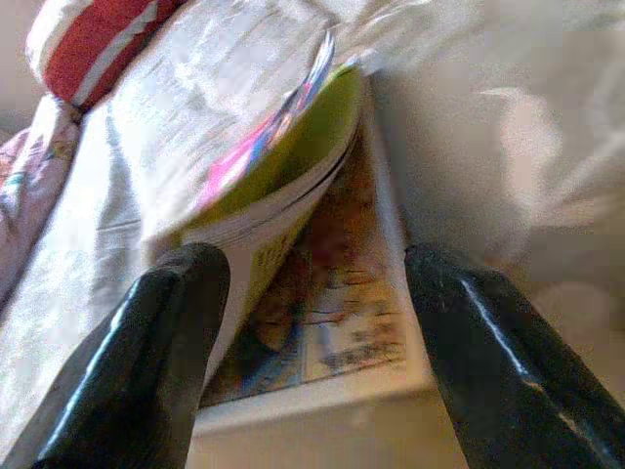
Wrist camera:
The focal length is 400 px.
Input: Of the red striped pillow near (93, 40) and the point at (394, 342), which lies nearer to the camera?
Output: the point at (394, 342)
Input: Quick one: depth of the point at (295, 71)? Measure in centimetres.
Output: 32.4 cm
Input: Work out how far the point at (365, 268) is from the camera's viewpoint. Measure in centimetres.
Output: 15.2 cm
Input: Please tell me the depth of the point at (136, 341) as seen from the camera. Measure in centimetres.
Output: 6.1 cm
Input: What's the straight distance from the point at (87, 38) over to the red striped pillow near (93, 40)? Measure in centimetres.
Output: 1.3 cm
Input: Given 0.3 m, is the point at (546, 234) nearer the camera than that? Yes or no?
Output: yes
